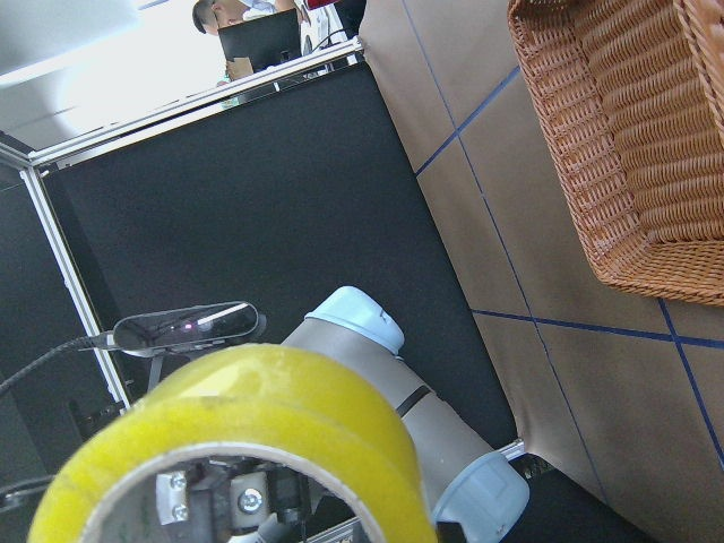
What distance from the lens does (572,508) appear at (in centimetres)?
108.0

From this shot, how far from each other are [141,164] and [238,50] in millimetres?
957

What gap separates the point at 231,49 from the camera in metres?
2.089

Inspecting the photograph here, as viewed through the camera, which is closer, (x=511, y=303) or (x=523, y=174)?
(x=523, y=174)

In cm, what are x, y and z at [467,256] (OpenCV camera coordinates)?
(25.1, -3.3, 126.0)

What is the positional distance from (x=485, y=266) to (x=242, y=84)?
780 mm

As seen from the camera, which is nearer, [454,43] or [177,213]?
[454,43]

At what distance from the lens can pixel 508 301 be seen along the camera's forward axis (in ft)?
3.679

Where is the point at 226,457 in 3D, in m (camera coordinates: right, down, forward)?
(-0.049, 0.068, 0.189)

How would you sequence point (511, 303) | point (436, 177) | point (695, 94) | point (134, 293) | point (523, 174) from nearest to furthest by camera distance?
point (695, 94)
point (523, 174)
point (511, 303)
point (436, 177)
point (134, 293)

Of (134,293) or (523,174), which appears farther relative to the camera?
(134,293)

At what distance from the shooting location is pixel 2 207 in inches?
51.70

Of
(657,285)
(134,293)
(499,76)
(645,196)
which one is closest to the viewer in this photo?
(657,285)

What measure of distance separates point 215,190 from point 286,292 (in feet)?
1.080

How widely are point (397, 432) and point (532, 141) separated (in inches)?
28.23

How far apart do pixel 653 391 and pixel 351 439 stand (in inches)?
29.04

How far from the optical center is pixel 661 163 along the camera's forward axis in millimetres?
530

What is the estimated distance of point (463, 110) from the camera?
3.142 feet

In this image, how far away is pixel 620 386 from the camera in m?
0.805

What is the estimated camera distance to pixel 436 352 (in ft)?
4.663

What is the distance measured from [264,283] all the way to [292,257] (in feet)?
0.335

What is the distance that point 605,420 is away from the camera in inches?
35.32

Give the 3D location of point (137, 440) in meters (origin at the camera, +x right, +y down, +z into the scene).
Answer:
(-0.051, 0.039, 0.118)
